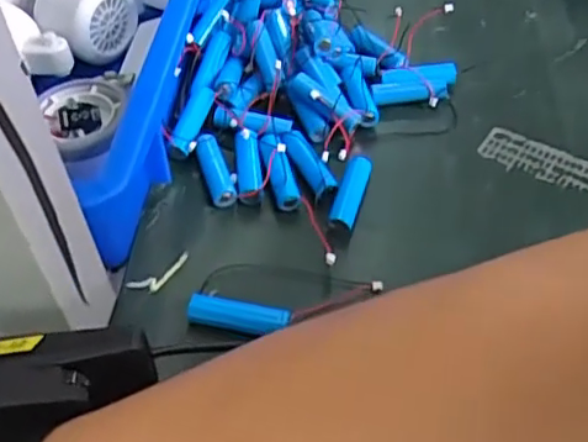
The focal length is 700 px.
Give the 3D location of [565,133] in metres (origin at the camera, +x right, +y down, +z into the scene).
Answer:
(0.167, -0.054, 0.430)

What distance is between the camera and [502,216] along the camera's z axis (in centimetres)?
39.2

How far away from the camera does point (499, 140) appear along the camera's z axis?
429mm

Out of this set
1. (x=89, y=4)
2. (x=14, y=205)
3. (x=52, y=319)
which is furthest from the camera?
(x=89, y=4)

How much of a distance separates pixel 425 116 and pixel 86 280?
0.801 feet

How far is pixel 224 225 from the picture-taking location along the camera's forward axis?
0.390 meters

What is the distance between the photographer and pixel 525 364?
0.208 m

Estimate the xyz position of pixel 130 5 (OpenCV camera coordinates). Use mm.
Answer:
(-114, -149, 473)

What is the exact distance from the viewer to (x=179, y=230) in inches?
14.99

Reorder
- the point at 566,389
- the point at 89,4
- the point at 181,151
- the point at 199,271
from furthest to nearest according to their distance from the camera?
the point at 89,4 → the point at 181,151 → the point at 199,271 → the point at 566,389

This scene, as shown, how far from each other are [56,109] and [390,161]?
195 millimetres

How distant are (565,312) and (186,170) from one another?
10.02 inches

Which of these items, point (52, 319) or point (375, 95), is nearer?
point (52, 319)

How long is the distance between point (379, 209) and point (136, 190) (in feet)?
0.442

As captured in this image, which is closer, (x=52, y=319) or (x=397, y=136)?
(x=52, y=319)

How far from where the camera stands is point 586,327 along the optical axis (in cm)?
20.3

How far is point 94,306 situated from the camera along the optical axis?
312 millimetres

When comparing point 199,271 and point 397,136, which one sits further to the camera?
point 397,136

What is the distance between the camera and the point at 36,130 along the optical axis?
246mm

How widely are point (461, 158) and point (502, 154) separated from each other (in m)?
0.025

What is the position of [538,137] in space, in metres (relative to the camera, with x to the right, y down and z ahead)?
(0.149, -0.051, 0.427)

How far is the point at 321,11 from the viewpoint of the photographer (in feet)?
1.540

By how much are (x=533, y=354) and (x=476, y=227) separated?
18.4cm
